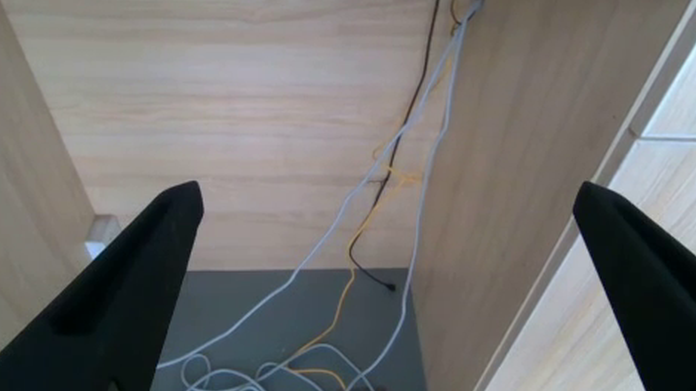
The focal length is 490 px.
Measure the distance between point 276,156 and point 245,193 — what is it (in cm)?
11.6

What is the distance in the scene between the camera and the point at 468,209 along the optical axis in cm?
76.2

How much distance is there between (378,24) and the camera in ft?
2.580

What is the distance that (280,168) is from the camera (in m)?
0.972

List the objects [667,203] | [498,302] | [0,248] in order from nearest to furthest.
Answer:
[667,203] → [498,302] → [0,248]

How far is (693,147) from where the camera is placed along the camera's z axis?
390 mm

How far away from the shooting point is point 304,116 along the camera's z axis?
0.895m

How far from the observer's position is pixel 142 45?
797 mm

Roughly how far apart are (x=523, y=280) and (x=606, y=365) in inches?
7.71

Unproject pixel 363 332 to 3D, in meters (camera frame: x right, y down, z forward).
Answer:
(0.037, 0.301, 1.069)

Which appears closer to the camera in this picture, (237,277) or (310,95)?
(310,95)

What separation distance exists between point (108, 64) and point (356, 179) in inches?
18.81

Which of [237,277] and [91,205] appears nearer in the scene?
[91,205]

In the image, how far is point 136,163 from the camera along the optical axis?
94.8 cm

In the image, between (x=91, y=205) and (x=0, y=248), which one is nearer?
(x=0, y=248)

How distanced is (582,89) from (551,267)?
0.594ft

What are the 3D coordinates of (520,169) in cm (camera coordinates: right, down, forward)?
(20.5, -2.9, 58.3)

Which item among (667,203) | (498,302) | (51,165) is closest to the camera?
(667,203)

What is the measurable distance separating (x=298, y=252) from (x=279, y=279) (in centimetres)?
8.0

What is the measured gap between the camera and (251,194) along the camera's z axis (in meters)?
1.014

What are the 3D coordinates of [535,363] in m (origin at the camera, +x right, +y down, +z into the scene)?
(0.246, 0.220, 0.634)

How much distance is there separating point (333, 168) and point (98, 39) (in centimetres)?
44.9

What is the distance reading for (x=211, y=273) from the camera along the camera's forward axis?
45.62 inches
